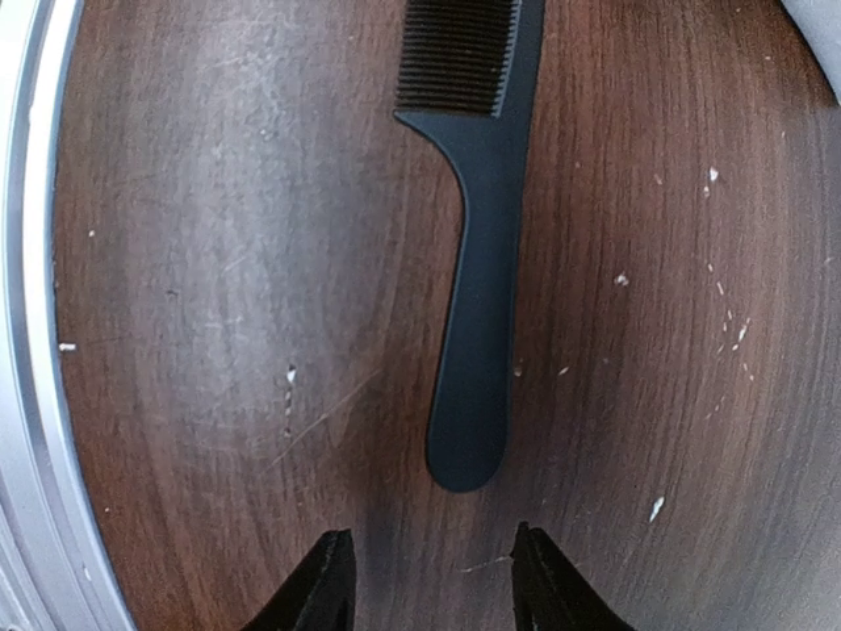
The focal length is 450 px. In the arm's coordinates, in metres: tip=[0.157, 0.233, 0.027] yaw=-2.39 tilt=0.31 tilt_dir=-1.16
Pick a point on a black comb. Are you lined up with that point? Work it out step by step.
Black comb: pixel (471, 51)
Spot straight below the gripper: (425, 506)
Gap right in the picture: about 0.013 m
Gap up in the picture: about 0.116 m
Picture right, in the arm's axes = (cos(yaw), sin(yaw)) = (cos(-2.39), sin(-2.39)) = (-0.731, -0.683)
Picture up, in the arm's axes = (-sin(yaw), cos(yaw)) = (0.683, -0.731)
Move = gap right * picture right + gap up * picture up = 0.013 * (-0.731, -0.683) + 0.116 * (0.683, -0.731) = (0.070, -0.094) m
Target = tip + move = (0.157, 0.233) + (0.070, -0.094) = (0.227, 0.139) m
Length of the move = sqrt(0.070^2 + (-0.094)^2) = 0.117 m
Lined up (within 0.02 m)? 0.117 >= 0.02, so no
